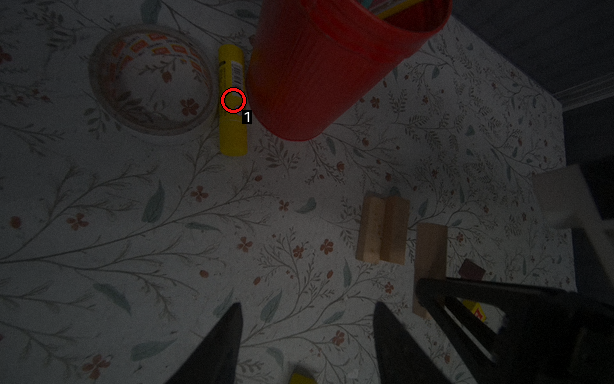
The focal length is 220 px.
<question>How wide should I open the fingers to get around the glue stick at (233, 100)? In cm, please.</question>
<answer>2.3 cm</answer>
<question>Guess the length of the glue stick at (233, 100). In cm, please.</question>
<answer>10.2 cm</answer>
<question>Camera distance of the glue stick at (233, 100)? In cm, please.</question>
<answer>20.2 cm</answer>
